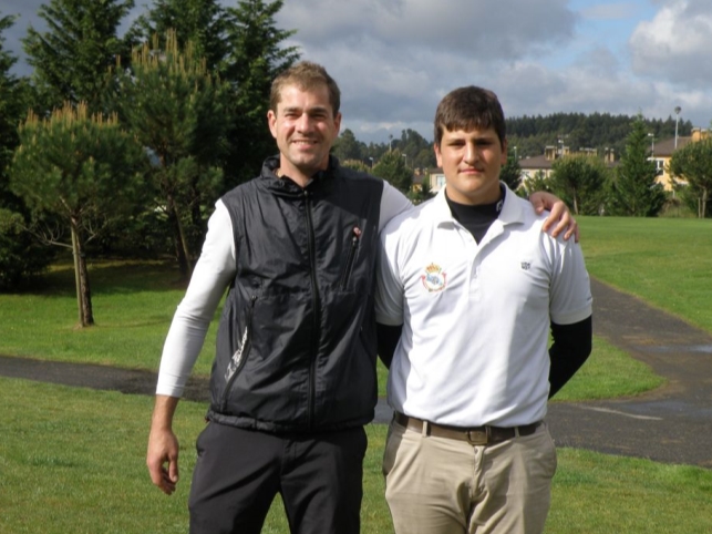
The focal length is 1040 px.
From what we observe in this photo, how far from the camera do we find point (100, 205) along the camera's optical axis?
87.0ft

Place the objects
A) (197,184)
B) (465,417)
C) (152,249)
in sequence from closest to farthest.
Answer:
1. (465,417)
2. (197,184)
3. (152,249)

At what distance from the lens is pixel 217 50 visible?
130ft

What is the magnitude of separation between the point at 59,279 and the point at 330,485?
36134mm

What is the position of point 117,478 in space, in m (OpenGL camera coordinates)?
(-1.74, -1.55, -7.63)

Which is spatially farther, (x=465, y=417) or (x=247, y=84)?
(x=247, y=84)

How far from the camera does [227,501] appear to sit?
12.1 ft

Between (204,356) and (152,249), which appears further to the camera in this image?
(152,249)

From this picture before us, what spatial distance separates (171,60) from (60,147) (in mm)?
8211

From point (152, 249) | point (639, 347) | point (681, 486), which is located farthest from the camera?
point (152, 249)

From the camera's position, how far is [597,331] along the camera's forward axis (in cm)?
2139

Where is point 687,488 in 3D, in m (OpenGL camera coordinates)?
(2.81, -1.87, -8.76)

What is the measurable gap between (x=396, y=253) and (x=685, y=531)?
4073mm

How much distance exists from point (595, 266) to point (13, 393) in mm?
23752

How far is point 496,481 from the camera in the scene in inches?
144

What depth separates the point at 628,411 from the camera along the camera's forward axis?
13556mm

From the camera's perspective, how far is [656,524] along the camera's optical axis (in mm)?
6966

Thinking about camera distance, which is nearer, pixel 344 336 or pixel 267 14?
pixel 344 336

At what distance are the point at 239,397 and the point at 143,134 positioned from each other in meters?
29.5

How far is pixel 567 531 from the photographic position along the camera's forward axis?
659 cm

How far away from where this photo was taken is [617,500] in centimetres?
774

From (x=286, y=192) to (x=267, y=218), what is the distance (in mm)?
125

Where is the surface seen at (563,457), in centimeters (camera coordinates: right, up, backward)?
(202, -186, -1011)
